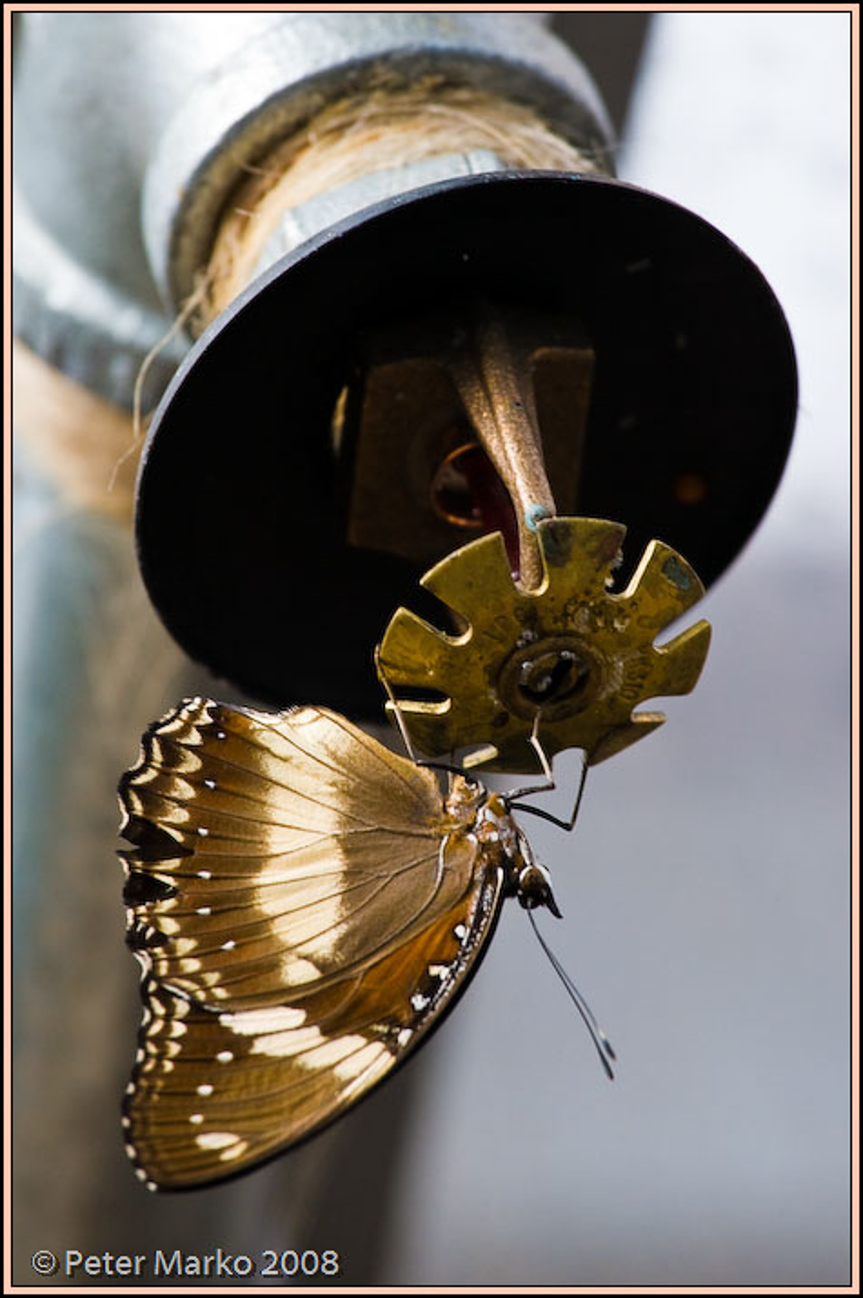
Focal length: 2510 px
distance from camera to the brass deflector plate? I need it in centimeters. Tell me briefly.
The brass deflector plate sits 20.9 centimeters from the camera.
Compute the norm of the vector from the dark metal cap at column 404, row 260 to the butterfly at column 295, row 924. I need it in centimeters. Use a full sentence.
The distance of the dark metal cap at column 404, row 260 from the butterfly at column 295, row 924 is about 6.2 centimeters.
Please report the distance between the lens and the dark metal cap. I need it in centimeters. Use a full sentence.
The camera is separated from the dark metal cap by 23.1 centimeters.
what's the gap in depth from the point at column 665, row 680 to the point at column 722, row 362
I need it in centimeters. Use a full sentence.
With the point at column 665, row 680 set to zero depth, the point at column 722, row 362 sits at 3.4 centimeters.
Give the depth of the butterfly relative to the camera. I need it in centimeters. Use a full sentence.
Seen from the camera, the butterfly lies at a depth of 21.3 centimeters.
